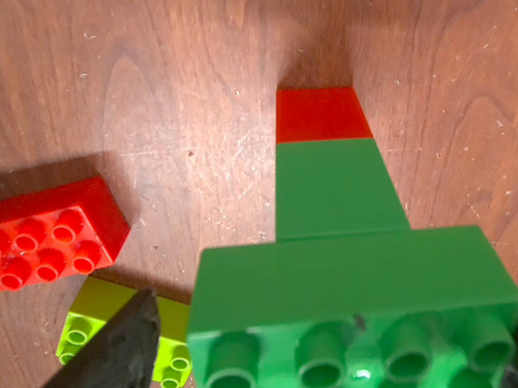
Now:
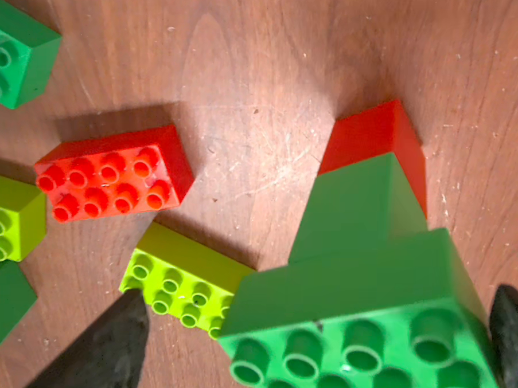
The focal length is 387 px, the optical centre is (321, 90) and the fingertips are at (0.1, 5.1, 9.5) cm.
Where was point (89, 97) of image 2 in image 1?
out of view
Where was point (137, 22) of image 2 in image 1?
[42, 71]
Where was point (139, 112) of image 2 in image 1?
[58, 166]
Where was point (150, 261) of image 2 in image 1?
[87, 323]
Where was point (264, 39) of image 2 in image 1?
[191, 79]
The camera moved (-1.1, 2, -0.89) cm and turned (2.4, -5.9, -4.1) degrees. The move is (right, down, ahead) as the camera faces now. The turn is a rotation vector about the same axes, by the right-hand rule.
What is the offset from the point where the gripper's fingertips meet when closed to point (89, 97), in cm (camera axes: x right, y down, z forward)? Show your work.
In image 1: out of view, so can't triangulate
Depth ≈ 18.1 cm
Right of the camera = (x - centre x) × depth / focal length = (89 - 321) × 18.1 / 387 = -10.9 cm
Down from the camera = (y - centre y) × depth / focal length = (97 - 90) × 18.1 / 387 = 0.3 cm
From the fingertips = (right, down, depth) - fingertips = (-10.9, 0.3, 18.1) - (0.1, 5.1, 9.5) = (-11.0, -4.8, 8.6) cm
Between the fingers? no
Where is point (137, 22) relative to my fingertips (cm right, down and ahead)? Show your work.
In image 1: (42, 71)
Lens distortion: small, but non-square pixels can throw off triangulation
Depth ≈ 16.8 cm
Right of the camera ≈ -8.0 cm
Down from the camera ≈ -2.7 cm
From the fingertips = (right, down, depth) - fingertips = (-8.0, -2.7, 16.8) - (0.1, 5.1, 9.5) = (-8.1, -7.8, 7.3) cm
Between the fingers? no
